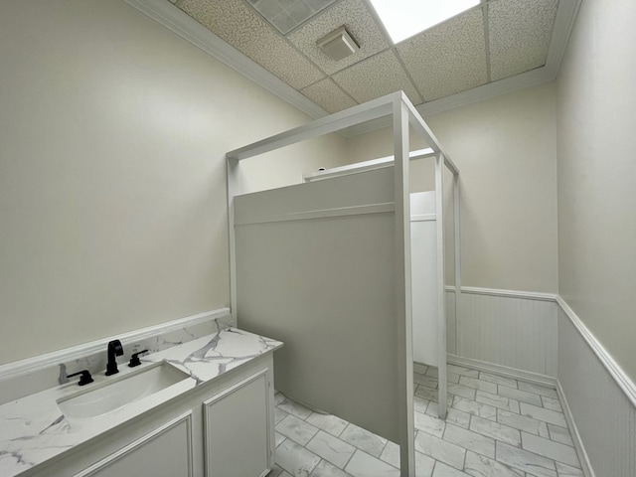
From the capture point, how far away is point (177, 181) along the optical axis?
5.29 feet

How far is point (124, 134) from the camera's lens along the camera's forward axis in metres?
1.39

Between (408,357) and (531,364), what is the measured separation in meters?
2.06

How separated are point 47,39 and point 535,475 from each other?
340 cm

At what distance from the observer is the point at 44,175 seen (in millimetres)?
1145

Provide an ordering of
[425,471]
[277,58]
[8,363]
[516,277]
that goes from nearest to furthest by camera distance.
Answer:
1. [8,363]
2. [425,471]
3. [277,58]
4. [516,277]

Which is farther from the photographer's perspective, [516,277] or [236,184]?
[516,277]

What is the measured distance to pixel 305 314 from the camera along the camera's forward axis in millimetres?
1495

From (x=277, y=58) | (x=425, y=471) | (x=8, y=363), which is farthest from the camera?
(x=277, y=58)

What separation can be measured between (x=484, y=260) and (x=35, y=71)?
11.3ft

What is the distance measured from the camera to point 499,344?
2443 mm

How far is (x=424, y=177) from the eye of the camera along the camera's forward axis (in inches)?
110

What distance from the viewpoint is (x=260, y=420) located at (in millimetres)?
1357

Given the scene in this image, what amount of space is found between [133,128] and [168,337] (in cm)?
124

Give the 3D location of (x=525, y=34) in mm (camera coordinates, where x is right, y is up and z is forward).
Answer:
(1500, 1479, 1793)

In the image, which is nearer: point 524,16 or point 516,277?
point 524,16

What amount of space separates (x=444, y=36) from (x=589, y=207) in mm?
1493

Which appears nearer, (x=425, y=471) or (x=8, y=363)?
(x=8, y=363)

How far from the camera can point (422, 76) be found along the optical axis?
2266 millimetres

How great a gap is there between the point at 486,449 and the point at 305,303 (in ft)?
4.95

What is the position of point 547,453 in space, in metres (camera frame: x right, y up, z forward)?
(1.43, -1.34, 1.54)

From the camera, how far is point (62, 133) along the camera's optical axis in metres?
1.19

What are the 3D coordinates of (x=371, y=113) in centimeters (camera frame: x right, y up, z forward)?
(27, 63, 124)
